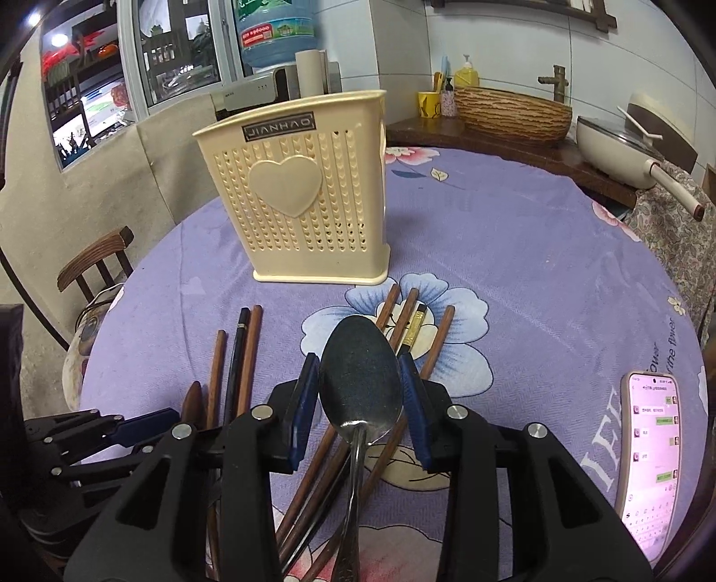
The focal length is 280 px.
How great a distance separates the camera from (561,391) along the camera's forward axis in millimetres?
138

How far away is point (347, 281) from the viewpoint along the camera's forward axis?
24.1cm

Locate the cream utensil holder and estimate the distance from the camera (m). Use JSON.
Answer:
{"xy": [304, 201], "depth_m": 0.191}

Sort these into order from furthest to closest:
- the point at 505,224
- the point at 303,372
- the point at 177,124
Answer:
1. the point at 177,124
2. the point at 505,224
3. the point at 303,372

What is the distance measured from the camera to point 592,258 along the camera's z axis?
0.223 m

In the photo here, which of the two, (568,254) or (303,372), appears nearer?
(303,372)

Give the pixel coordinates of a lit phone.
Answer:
[651,452]

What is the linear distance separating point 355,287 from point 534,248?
0.636 feet

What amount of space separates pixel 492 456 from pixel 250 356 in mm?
179

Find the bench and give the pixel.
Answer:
[95,257]

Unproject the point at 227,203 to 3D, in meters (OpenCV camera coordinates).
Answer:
(-0.107, -0.070, 0.201)

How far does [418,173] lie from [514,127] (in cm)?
39.9

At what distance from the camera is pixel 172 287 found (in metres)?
0.272

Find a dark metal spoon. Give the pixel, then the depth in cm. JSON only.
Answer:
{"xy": [360, 371], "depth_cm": 11.1}

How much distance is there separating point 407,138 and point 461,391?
75.6 centimetres

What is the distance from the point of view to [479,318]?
7.77 inches

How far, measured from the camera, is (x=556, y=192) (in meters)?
0.330

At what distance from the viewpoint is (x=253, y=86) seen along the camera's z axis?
624mm

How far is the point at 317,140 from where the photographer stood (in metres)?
0.155

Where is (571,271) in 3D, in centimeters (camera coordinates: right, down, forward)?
(21.4, -1.7, 21.5)

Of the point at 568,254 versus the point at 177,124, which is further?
the point at 177,124
